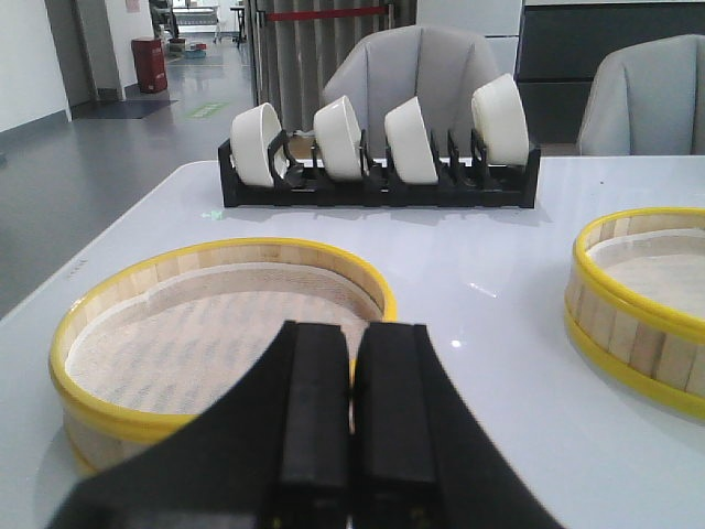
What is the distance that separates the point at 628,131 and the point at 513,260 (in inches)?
22.79

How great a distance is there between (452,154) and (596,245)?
32.9 cm

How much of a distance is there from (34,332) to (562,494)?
423 mm

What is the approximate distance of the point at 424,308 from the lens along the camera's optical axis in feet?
1.574

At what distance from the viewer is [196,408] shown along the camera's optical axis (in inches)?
13.35

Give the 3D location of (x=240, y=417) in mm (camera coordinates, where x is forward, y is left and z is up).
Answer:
(80, 17, -26)

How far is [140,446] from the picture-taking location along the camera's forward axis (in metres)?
0.279

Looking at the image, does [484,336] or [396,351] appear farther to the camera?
[484,336]

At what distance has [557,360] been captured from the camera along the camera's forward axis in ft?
1.332

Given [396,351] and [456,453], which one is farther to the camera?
[396,351]

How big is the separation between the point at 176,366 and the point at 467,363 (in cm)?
21.1

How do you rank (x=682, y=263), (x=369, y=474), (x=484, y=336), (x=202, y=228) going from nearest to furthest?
(x=369, y=474) < (x=484, y=336) < (x=682, y=263) < (x=202, y=228)

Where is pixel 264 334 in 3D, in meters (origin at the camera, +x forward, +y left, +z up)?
(0.411, 0.067, -0.072)

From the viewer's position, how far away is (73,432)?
12.50 inches

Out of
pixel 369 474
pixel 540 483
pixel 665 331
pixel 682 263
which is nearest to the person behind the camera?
pixel 369 474

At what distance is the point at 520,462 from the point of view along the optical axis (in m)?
0.321

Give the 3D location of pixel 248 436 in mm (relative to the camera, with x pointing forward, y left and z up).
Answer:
(76, 15, -27)

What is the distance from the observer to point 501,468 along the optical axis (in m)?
0.074

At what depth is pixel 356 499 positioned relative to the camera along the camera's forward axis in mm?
72

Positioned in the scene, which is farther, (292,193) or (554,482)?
(292,193)

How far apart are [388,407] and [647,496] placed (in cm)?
28.7

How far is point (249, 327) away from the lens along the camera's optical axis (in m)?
0.418

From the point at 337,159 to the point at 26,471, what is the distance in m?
0.469
